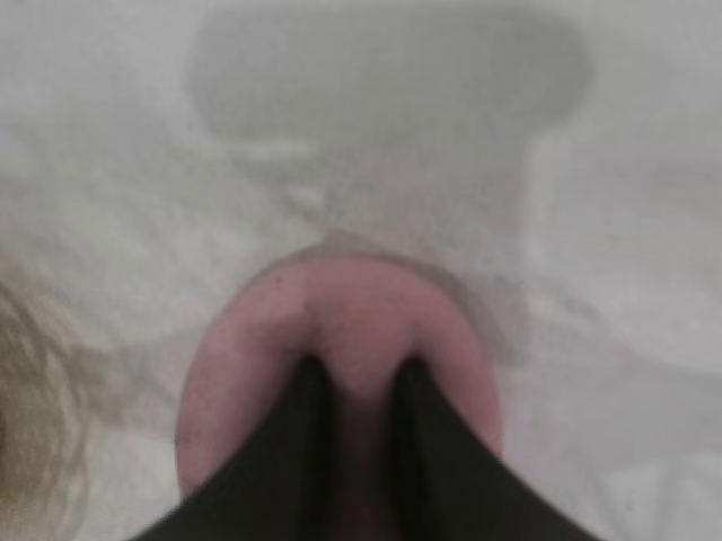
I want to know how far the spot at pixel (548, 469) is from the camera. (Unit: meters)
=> About 0.192 meters.
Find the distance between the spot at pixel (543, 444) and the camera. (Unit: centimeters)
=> About 19.1 centimeters from the camera.
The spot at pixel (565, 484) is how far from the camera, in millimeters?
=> About 191 millimeters from the camera.
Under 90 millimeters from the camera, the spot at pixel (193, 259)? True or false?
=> False.
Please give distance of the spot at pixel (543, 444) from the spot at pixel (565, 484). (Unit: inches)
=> roughly 0.6 inches
